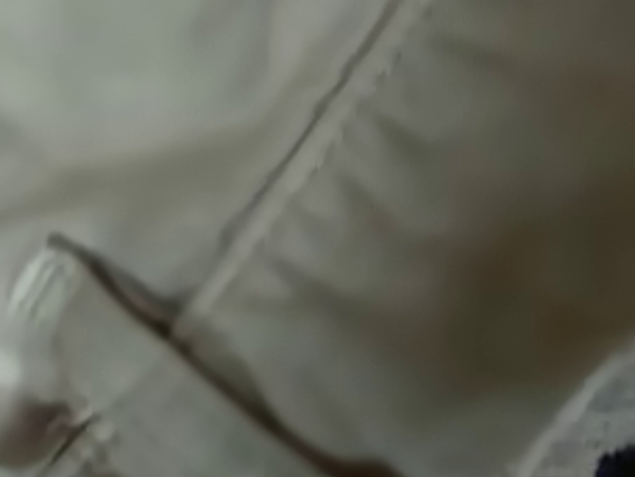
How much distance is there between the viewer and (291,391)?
0.095 m

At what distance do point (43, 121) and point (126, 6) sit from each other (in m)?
0.017

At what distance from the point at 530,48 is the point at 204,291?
41 mm

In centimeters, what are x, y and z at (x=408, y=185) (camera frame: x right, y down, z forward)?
(0.9, -0.5, 9.0)

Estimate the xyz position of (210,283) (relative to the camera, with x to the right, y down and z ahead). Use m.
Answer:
(-0.011, 0.005, 0.096)

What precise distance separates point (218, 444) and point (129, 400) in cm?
1.1

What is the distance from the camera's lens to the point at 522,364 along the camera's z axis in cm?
9.5

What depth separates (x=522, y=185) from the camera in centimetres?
8.9

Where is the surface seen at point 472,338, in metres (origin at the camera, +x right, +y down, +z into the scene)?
(0.015, 0.010, 0.093)

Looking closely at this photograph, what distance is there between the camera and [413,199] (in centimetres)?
9.0

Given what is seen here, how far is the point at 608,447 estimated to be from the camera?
0.419 feet

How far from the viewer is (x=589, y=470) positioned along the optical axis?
0.130 m

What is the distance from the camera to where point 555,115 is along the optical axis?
0.287ft

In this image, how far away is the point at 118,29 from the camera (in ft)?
0.309

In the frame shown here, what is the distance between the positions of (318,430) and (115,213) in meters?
0.032

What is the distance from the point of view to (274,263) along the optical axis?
94 mm

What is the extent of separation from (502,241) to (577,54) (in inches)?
0.76
